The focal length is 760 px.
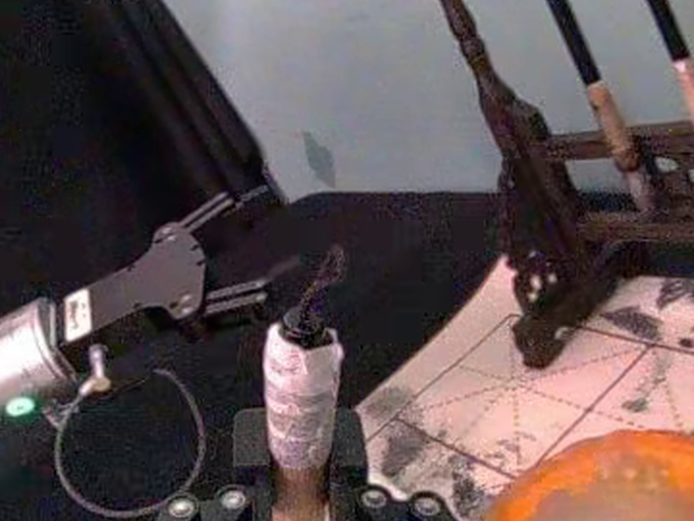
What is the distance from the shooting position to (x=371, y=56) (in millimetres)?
685

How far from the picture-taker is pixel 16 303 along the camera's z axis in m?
0.894

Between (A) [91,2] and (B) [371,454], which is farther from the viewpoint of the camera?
(A) [91,2]

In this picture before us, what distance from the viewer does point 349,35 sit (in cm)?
69.2

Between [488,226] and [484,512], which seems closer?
[484,512]

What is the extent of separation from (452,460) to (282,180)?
0.666 meters

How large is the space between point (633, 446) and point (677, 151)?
0.404 ft

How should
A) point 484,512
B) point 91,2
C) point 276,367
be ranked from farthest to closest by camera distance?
point 91,2, point 484,512, point 276,367

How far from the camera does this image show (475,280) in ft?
1.776

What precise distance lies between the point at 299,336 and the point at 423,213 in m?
0.585

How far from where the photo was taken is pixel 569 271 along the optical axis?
422mm

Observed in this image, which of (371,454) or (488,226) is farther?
(488,226)

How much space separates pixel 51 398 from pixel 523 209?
0.287 metres

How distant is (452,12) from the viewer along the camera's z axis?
376 mm

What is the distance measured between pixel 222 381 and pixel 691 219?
378 mm

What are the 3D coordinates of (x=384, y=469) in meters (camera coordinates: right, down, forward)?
(0.019, 0.109, 0.415)

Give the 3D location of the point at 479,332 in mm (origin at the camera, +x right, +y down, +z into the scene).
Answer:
(79, 43, 481)

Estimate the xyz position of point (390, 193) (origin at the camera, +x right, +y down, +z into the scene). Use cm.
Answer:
(4.4, -7.1, 80.6)

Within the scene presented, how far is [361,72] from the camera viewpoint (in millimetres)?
715

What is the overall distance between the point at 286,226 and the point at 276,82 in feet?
0.553

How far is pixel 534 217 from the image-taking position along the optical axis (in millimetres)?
412

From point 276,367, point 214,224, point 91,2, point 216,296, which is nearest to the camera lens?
point 276,367

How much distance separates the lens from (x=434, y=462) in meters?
0.400
